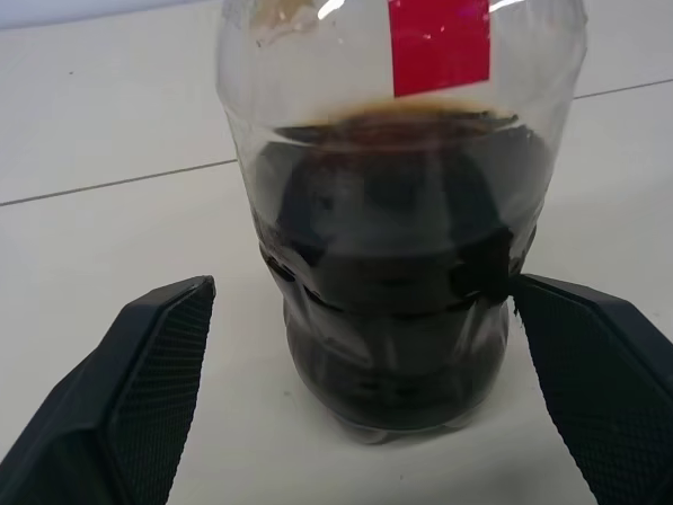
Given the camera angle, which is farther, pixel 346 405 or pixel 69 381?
pixel 346 405

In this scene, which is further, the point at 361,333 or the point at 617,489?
the point at 361,333

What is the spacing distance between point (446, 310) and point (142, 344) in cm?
5.3

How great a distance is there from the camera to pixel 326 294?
84mm

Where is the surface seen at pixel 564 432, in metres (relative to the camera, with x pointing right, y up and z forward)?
(0.041, -0.033, 0.081)

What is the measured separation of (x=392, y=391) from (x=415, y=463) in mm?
32

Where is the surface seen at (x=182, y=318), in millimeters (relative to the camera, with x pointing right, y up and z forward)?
(-28, -12, 81)

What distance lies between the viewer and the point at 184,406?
0.080 meters

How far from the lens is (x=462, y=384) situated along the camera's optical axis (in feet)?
0.347

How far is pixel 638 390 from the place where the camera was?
64mm

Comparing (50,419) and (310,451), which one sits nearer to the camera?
(50,419)

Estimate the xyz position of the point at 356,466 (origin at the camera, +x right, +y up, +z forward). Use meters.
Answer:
(0.006, -0.059, 0.124)

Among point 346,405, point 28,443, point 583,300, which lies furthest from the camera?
point 346,405

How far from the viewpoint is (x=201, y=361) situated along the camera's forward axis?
92mm

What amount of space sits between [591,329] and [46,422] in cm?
8.2

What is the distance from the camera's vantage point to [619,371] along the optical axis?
0.067 m

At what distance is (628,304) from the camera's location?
0.244 ft

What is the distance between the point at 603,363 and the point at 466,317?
0.026m

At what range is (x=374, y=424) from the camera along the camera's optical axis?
0.110 m

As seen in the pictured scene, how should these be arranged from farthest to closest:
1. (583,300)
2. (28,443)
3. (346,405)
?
(346,405) > (583,300) > (28,443)

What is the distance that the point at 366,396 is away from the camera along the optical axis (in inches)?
4.16

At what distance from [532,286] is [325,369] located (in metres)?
0.051

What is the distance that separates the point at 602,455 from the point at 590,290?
0.092 ft
